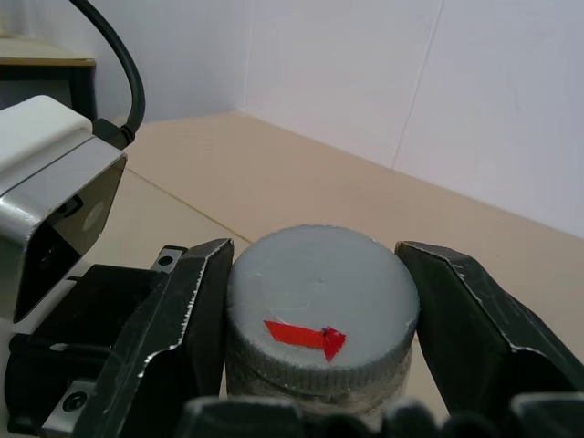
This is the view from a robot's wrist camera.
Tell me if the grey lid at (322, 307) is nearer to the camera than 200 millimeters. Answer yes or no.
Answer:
yes
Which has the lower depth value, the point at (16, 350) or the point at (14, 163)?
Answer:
the point at (14, 163)
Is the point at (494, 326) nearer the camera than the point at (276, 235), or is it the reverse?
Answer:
the point at (494, 326)
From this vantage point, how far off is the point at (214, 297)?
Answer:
~77 millimeters
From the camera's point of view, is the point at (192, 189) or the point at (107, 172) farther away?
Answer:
the point at (192, 189)
